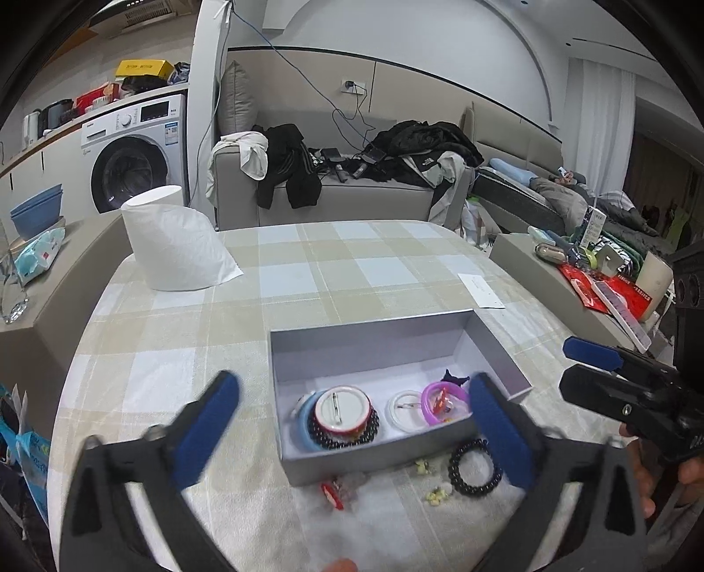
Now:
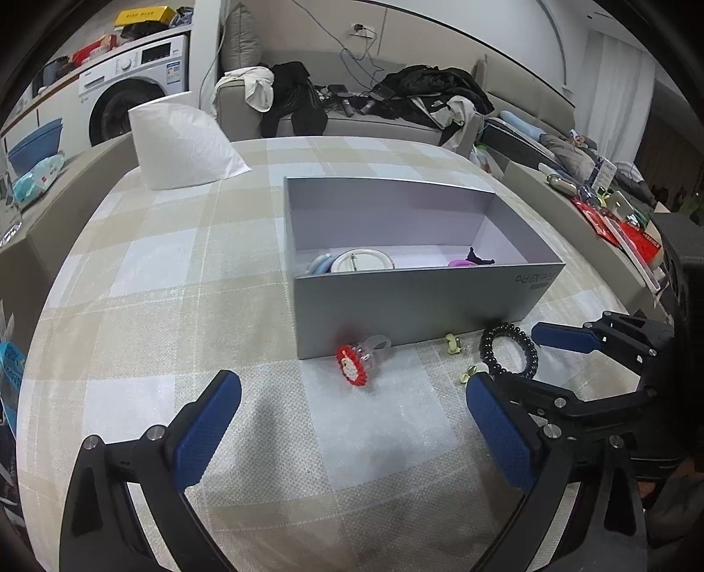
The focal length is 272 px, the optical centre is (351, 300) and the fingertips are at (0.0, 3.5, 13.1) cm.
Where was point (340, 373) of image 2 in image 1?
[324, 498]
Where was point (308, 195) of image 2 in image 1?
[290, 343]
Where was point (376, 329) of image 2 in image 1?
[352, 468]
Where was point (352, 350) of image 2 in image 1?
[331, 486]
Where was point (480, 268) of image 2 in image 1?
[444, 425]
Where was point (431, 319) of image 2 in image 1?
[400, 456]
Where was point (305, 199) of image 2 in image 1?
[288, 346]
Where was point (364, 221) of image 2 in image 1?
[345, 355]
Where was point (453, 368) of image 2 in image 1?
[421, 487]
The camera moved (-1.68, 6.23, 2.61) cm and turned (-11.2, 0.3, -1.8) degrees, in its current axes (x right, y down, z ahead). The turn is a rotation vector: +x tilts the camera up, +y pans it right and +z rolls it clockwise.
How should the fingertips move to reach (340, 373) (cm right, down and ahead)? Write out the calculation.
In image 1: (324, 498)
Lens distortion: too large to triangulate
Depth by eye ≈ 14.6 cm
Right of the camera = (x - centre x) · depth / focal length = (340 - 351) · 14.6 / 272 = -0.6 cm
Down from the camera = (y - centre y) · depth / focal length = (373 - 300) · 14.6 / 272 = 3.9 cm
From the fingertips = (right, down, depth) - fingertips = (-0.6, 3.9, 14.6) - (0.0, 3.5, 13.1) = (-0.6, 0.4, 1.5) cm
If I closed now, would that point be between the fingertips? maybe
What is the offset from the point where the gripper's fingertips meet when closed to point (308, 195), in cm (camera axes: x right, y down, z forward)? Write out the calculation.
In image 1: (290, 343)
Lens distortion: too large to triangulate
Depth by eye ≈ 17.3 cm
Right of the camera ≈ -3.0 cm
Down from the camera ≈ -7.1 cm
From the fingertips = (right, down, depth) - fingertips = (-3.0, -7.1, 17.3) - (0.0, 3.5, 13.1) = (-3.0, -10.6, 4.2) cm
If I closed now, would that point be between the fingertips? no
